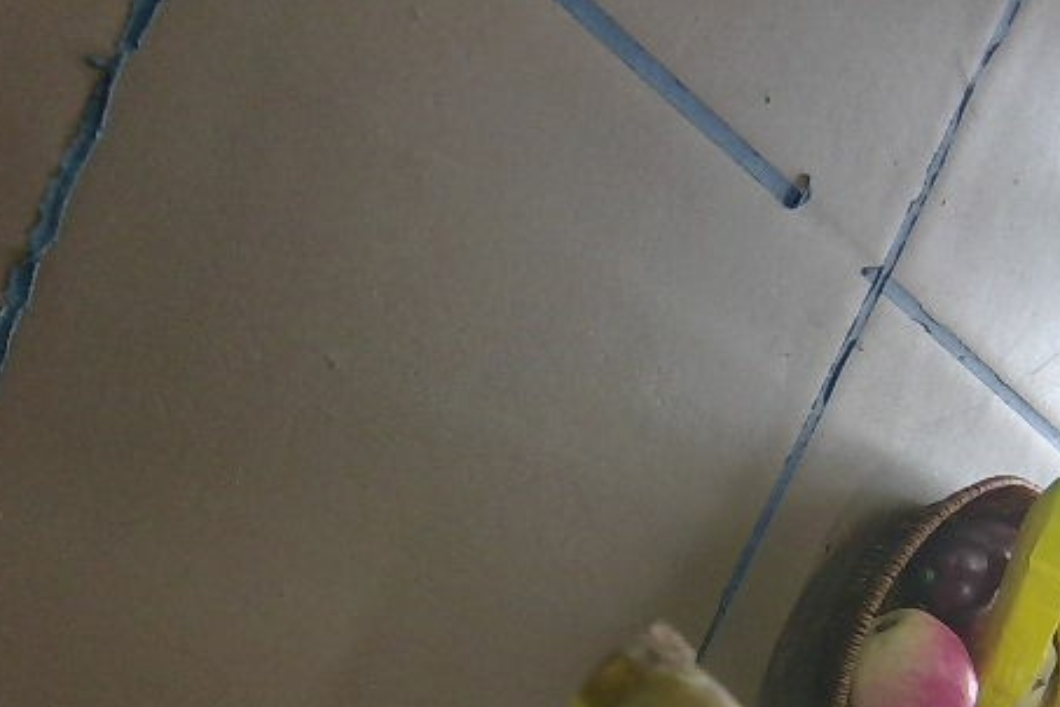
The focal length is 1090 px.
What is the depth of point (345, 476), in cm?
42.3
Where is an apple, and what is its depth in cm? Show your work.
Location: (913, 701)
Endpoints: (852, 680), (976, 680)
Apparent size = 976 - 852 = 124 px
True size: about 7.1 cm
Distance = focal length * true size / apparent size = 1090 * 7.1 / 124 = 62.4 cm
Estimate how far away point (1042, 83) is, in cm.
63.2
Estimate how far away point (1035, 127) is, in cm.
64.4
